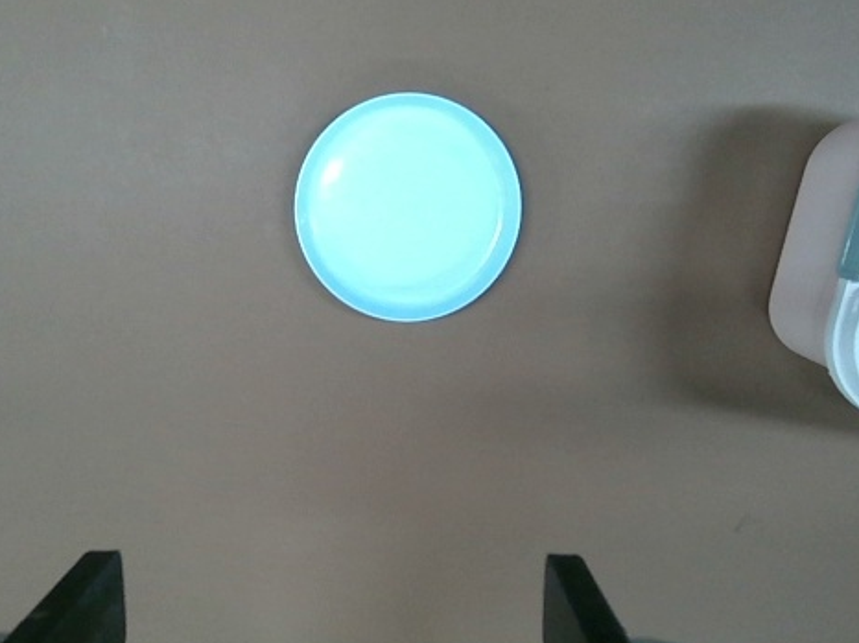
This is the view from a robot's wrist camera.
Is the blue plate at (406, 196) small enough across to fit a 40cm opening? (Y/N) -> Y
